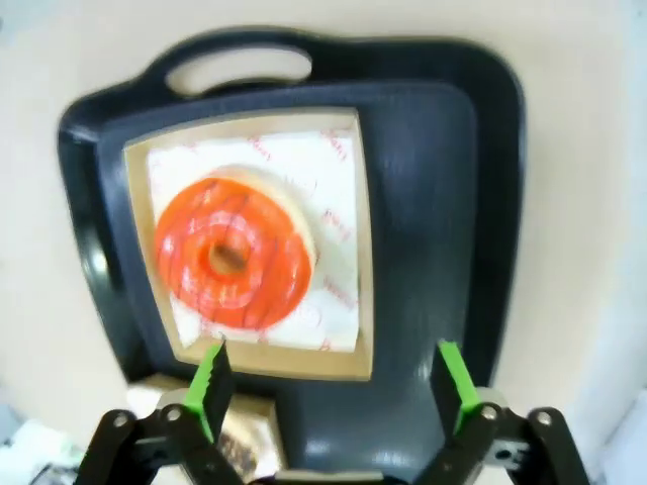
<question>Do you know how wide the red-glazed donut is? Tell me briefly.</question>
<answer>3.4 in wide.</answer>
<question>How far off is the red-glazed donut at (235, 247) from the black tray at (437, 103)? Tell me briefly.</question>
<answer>Roughly 5.1 in.</answer>
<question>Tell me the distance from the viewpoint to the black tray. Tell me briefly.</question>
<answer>Somewhere near 6.8 in.</answer>
